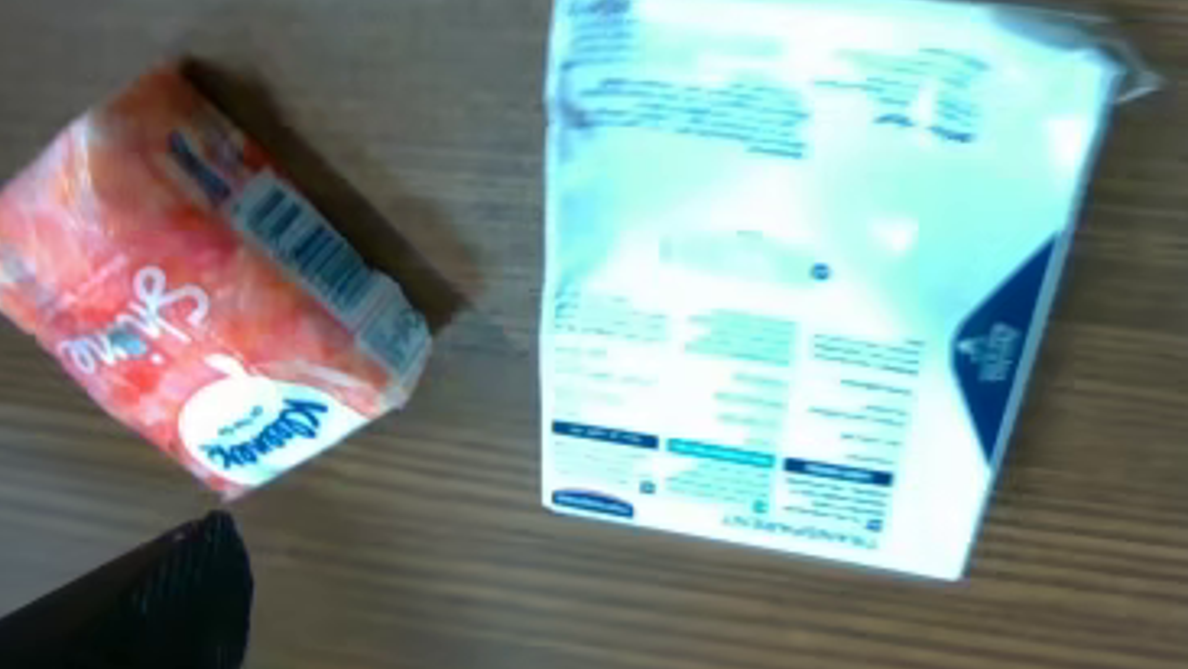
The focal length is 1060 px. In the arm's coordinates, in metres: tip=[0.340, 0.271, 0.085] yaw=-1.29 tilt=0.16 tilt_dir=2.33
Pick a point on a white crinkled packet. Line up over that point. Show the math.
White crinkled packet: at (832, 125)
Spot straight below the gripper: (823, 197)
Offset right in the picture ≈ 0.001 m
Offset up in the picture ≈ 0.012 m
Picture right, in the arm's axes = (cos(yaw), sin(yaw)) = (cos(-1.29), sin(-1.29)) = (0.277, -0.961)
Picture up, in the arm's axes = (-sin(yaw), cos(yaw)) = (0.961, 0.277)
Move = offset right × picture right + offset up × picture up = 0.001 × (0.277, -0.961) + 0.012 × (0.961, 0.277) = (0.012, 0.002) m
New position = tip + move = (0.340, 0.271) + (0.012, 0.002) = (0.352, 0.273) m
Distance to move = √(0.012² + 0.002²) = 0.012 m
Lined up before moving (within 0.02 m)? 0.012 < 0.02, so yes
